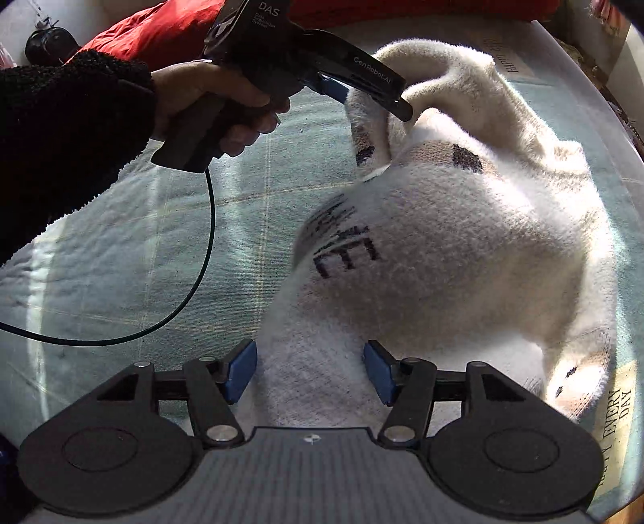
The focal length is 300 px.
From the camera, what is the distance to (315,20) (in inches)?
16.42

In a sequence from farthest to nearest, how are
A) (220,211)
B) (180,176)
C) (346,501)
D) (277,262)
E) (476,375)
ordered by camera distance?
(180,176)
(220,211)
(277,262)
(476,375)
(346,501)

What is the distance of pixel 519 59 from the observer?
318 mm

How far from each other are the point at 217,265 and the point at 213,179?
0.126 m

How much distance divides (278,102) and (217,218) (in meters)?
0.161

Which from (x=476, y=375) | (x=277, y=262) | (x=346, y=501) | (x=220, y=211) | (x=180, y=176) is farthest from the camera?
(x=180, y=176)

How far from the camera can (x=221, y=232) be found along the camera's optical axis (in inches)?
12.70

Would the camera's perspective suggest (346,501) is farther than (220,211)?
No

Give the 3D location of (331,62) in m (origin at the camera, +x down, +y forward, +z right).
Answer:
(-0.159, 0.182, 0.014)

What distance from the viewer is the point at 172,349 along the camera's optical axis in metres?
0.283

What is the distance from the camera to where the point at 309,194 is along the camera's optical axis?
309 mm

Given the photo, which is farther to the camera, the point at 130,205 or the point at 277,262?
the point at 130,205

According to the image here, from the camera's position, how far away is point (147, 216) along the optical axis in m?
0.373

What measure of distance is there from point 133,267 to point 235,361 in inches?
12.91

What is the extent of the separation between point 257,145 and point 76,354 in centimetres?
40.4

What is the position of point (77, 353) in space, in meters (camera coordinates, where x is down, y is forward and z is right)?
(0.115, 0.337, -0.353)

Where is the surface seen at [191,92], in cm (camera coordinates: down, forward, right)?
(-13.6, 17.9, -8.9)

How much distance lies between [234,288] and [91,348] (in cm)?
25.7

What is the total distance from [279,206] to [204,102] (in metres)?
0.144

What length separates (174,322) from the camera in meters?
0.296

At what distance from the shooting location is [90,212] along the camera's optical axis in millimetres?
425

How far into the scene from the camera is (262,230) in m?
0.306
